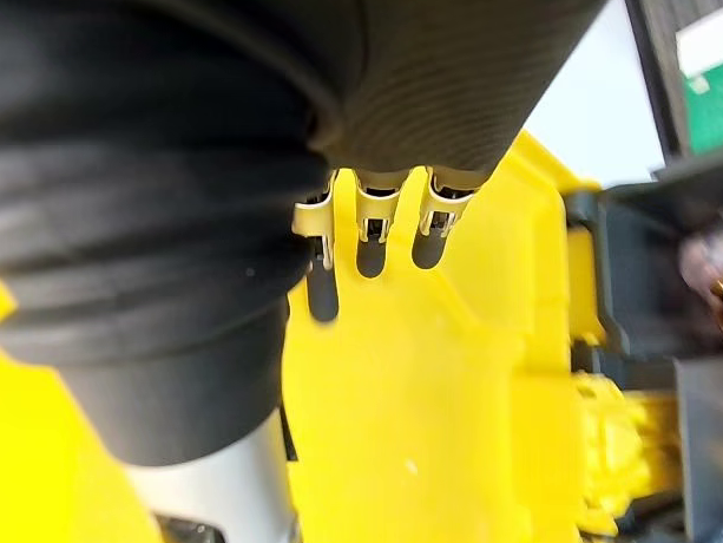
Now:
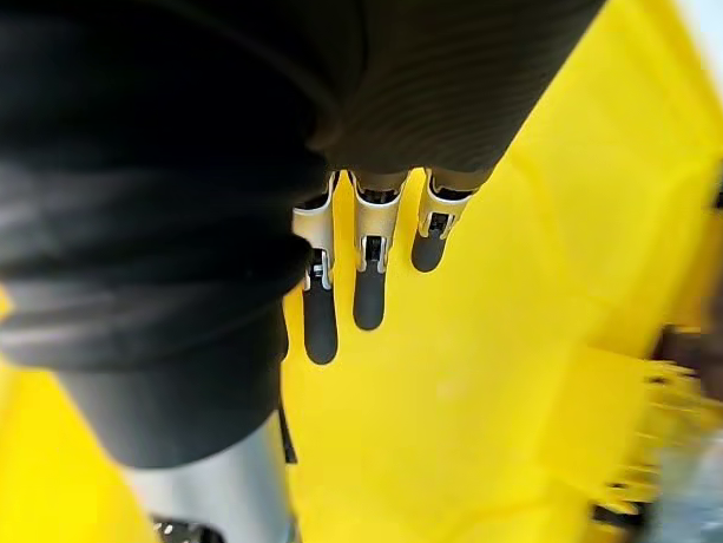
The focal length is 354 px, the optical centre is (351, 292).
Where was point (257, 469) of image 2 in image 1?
on the gripper
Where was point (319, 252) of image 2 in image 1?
on the gripper
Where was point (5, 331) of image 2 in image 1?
on the gripper
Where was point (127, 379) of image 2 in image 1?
on the gripper
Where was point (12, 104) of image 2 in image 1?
on the gripper
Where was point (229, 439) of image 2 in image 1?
on the gripper
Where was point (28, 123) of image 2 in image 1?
on the gripper
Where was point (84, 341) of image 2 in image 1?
on the gripper
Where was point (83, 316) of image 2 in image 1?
on the gripper
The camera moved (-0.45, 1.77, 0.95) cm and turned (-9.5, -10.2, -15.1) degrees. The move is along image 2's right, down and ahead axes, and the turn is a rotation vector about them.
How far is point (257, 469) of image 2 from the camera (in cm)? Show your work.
Match in image 1: it moves with the camera, so can't triangulate
Depth by eye ≈ 7.0 cm
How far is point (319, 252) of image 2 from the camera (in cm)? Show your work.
Match in image 1: it moves with the camera, so can't triangulate
Depth by eye ≈ 13.3 cm
